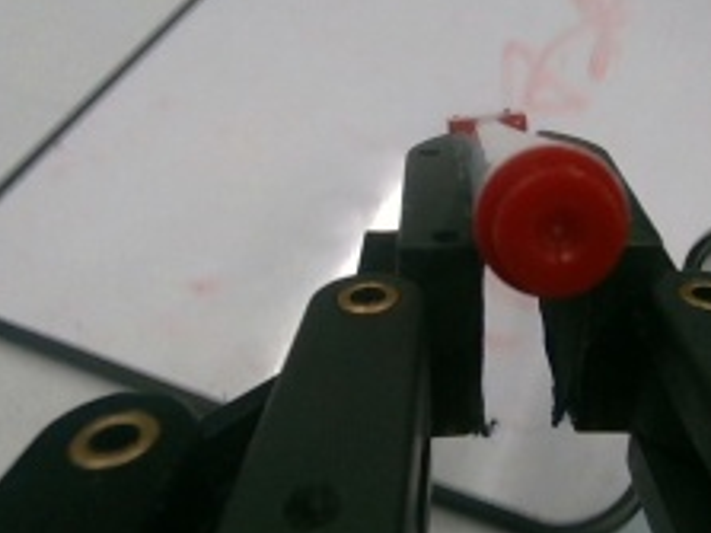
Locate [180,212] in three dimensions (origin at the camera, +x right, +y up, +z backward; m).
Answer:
(-0.040, 0.013, -0.168)

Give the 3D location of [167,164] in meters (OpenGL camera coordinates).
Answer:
(-0.045, 0.025, -0.178)

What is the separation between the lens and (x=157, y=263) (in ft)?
0.52

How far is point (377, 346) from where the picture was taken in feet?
0.23

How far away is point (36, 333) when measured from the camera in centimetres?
15.3

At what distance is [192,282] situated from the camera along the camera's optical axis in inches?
6.12

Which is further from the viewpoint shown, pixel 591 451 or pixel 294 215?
pixel 294 215

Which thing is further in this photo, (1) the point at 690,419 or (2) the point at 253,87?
(2) the point at 253,87

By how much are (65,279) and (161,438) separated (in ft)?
0.35

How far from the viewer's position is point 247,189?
16.9 cm

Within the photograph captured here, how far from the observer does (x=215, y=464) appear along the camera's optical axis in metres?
0.07

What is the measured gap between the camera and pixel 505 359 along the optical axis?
13.5cm

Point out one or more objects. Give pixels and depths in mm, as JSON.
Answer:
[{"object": "board", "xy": [269, 97], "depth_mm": 188}]

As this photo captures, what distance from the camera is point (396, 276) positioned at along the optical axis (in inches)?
3.25

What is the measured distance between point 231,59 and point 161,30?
0.092 feet

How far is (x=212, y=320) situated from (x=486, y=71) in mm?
98

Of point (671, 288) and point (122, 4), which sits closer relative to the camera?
point (671, 288)

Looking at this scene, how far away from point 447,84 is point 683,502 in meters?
0.14
